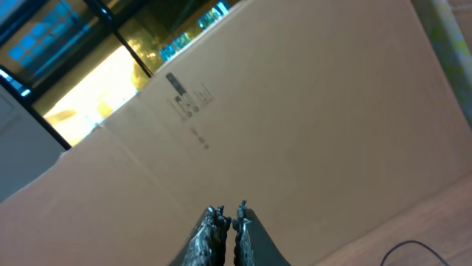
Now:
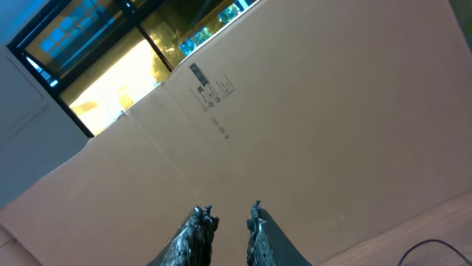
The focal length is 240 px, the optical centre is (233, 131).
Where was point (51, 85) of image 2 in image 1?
[22, 94]
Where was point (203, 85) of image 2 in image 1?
[181, 94]
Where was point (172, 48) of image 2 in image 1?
[153, 53]
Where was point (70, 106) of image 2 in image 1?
[44, 115]
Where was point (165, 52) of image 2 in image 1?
[146, 57]
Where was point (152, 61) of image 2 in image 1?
[132, 67]
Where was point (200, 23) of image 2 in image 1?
[179, 28]
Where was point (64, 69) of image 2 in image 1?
[37, 77]
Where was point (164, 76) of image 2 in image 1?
[145, 82]
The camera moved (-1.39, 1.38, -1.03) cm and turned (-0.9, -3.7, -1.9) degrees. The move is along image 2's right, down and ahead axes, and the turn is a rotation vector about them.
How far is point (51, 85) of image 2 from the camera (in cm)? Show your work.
Same point in image 1: (22, 94)
Lens distortion: small
Without the rotation = (22, 94) rotated by (0.9, 3.7, 1.9) degrees = (49, 86)
Parallax in x = 49 - 51 = -2 px, too small to triangulate
Estimated depth ≈ 274.1 cm
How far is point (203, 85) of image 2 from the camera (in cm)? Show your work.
Same point in image 1: (181, 94)
Lens distortion: small
Without the rotation = (181, 94) rotated by (0.9, 3.7, 1.9) degrees = (198, 89)
Parallax in x = 198 - 203 = -5 px, too small to triangulate
Estimated depth ≈ 66.2 cm
